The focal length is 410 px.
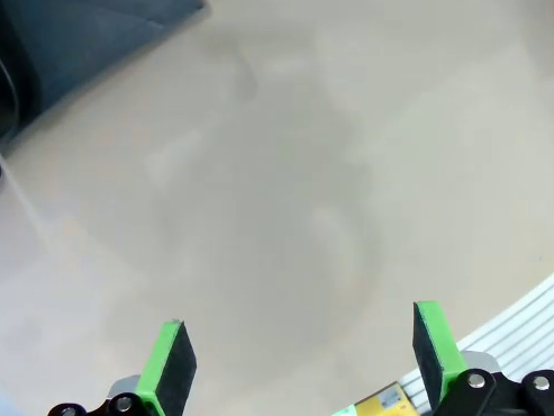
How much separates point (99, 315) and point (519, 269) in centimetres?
41.2

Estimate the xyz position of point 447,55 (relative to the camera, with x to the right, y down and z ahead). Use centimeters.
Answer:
(13.7, -12.4, 29.5)

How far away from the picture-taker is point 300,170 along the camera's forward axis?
319mm

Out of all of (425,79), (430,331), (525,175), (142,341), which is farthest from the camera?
(142,341)

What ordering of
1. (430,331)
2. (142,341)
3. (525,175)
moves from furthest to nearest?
(142,341) → (525,175) → (430,331)

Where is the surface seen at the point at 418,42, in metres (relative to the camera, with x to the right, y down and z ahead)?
(0.111, -0.132, 0.291)

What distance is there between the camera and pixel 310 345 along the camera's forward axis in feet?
1.208

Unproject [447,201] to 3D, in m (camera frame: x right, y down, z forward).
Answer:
(0.148, -0.005, 0.332)

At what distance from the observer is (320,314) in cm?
35.8

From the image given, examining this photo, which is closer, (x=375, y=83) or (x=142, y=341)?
(x=375, y=83)

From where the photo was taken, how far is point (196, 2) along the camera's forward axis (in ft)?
0.729

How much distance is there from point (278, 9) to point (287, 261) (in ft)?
0.664

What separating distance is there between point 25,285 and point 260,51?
303 mm

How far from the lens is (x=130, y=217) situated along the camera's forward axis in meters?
0.323

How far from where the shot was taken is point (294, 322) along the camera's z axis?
1.180 ft

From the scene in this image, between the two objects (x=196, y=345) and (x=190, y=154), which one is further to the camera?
(x=196, y=345)

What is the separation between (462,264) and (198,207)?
243 millimetres

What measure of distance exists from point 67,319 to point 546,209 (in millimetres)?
479

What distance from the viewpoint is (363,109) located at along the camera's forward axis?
30.6 centimetres

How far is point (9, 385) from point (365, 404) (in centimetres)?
47.3

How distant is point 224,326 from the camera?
0.357 meters

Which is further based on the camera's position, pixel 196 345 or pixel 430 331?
pixel 196 345

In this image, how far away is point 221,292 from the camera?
1.139 feet
